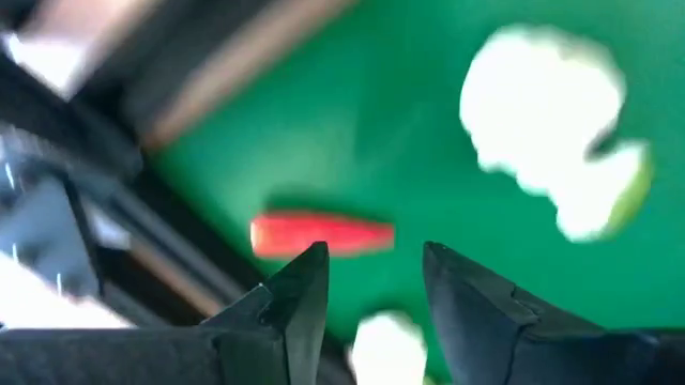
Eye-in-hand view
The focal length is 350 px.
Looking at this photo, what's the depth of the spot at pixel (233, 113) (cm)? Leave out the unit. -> 12
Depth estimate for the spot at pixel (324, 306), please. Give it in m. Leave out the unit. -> 0.09
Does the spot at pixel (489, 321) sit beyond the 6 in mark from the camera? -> no
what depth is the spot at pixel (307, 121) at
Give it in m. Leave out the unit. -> 0.12
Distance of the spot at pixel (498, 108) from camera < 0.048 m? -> no
